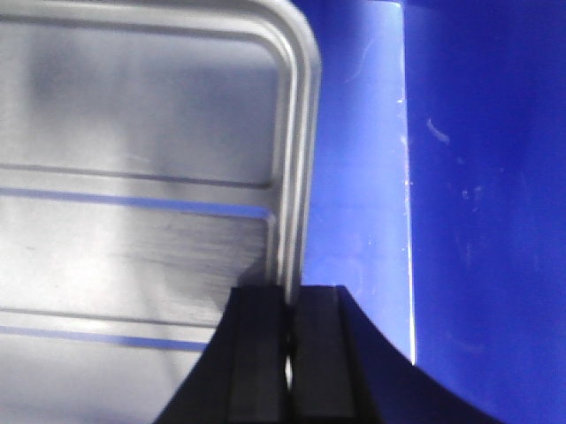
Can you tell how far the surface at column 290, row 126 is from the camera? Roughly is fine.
It's roughly 11 centimeters from the lens.
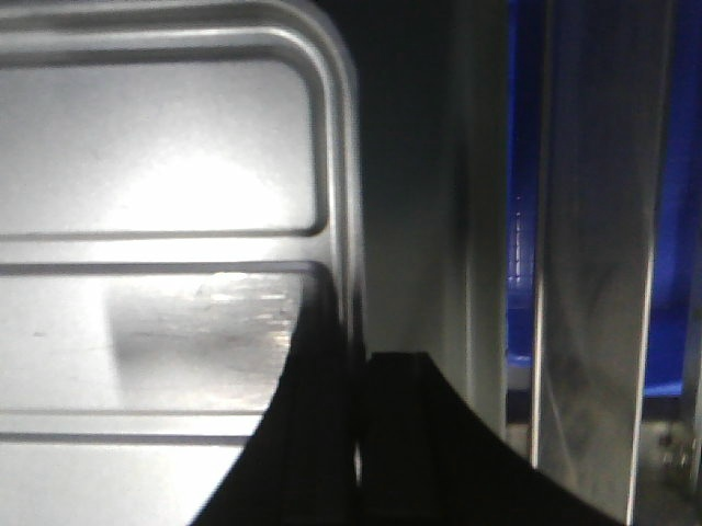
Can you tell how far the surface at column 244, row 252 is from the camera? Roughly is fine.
It's roughly 13 centimeters from the lens.
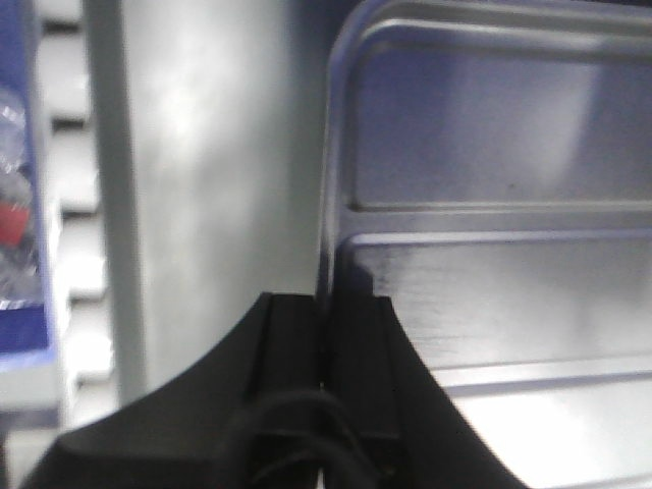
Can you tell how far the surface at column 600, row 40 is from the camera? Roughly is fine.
It's roughly 12 centimeters from the lens.
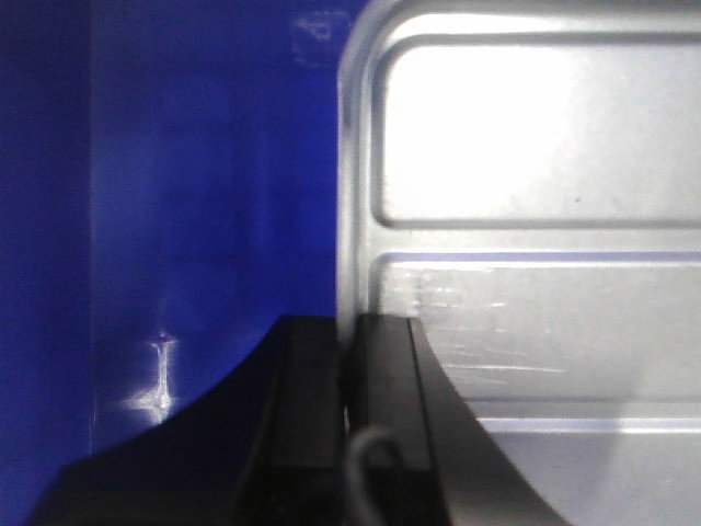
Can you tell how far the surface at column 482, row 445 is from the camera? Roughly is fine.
It's roughly 7 centimeters from the lens.
